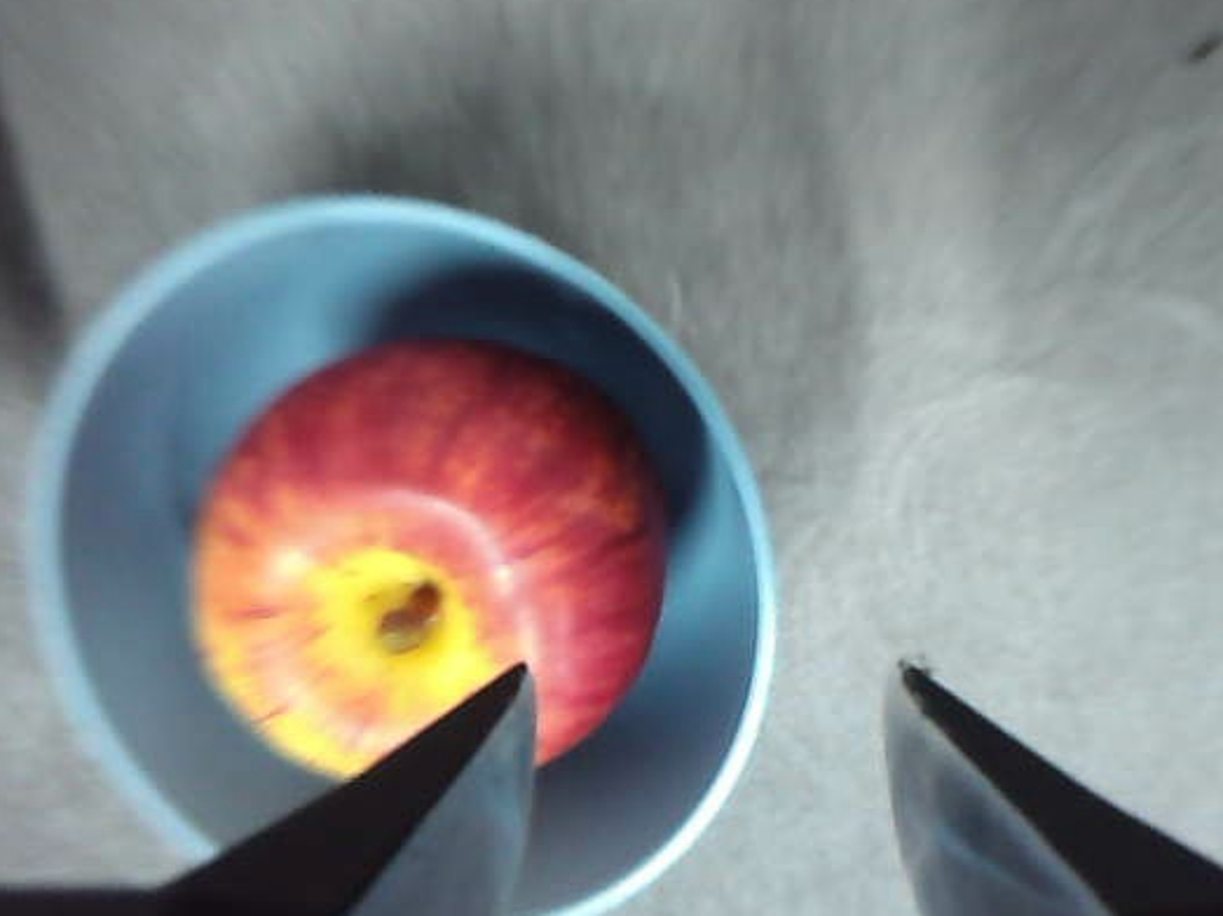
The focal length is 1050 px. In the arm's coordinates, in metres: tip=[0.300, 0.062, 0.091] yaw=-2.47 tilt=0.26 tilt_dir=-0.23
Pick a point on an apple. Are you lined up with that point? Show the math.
Apple: at (432, 549)
Spot straight below the gripper: (757, 603)
Gap right in the image ~ -0.048 m
Gap up in the image ~ 0.011 m
Image right, in the arm's axes = (cos(yaw), sin(yaw)) = (cos(-2.47), sin(-2.47)) = (-0.783, -0.622)
Image up, in the arm's axes = (-sin(yaw), cos(yaw)) = (0.622, -0.783)
Move = gap right * image right + gap up * image up = -0.048 * (-0.783, -0.622) + 0.011 * (0.622, -0.783) = (0.044, 0.021) m
Target = tip + move = (0.300, 0.062) + (0.044, 0.021) = (0.344, 0.083) m
Distance to move = sqrt(0.044**2 + 0.021**2) = 0.049 m
Lined up (within 0.02 m)? 0.049 >= 0.02, so no
